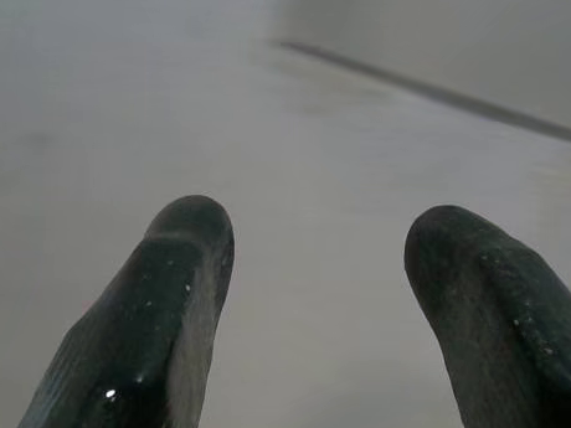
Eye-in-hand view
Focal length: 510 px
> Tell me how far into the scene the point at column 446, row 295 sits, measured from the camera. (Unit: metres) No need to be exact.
0.09 m
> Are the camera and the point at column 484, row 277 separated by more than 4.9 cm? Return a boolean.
true
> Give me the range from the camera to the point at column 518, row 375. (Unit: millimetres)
63 mm
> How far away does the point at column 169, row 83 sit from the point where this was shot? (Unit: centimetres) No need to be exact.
42 cm
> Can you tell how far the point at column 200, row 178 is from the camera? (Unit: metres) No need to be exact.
0.46 m
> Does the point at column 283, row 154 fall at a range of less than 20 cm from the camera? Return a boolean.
false
